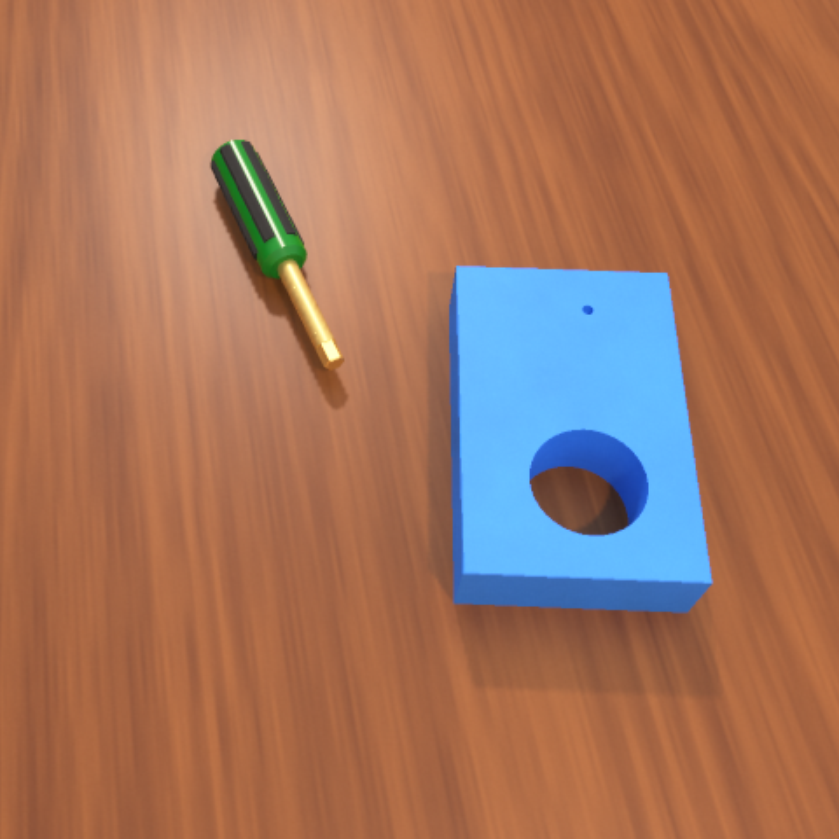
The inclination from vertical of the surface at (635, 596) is 0 degrees.
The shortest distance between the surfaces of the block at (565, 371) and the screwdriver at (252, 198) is 4.7 cm.
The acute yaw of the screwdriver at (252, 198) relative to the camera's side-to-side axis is 65 degrees.
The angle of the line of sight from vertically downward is 30 degrees.
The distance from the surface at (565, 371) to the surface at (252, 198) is 16.8 cm.
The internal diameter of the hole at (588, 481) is 4.6 cm.
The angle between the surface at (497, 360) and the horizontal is 0 degrees.
